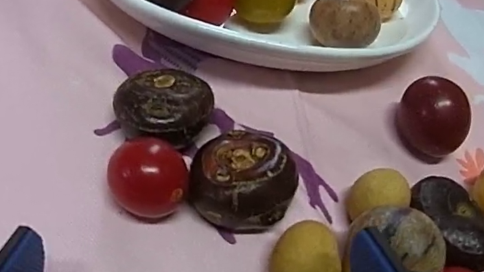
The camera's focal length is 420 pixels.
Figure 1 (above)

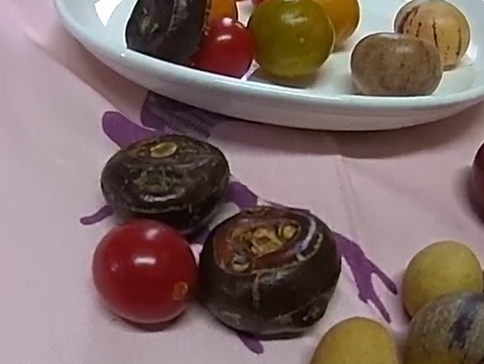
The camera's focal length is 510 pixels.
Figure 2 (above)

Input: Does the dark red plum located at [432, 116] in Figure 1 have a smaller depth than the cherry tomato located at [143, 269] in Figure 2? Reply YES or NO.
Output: NO
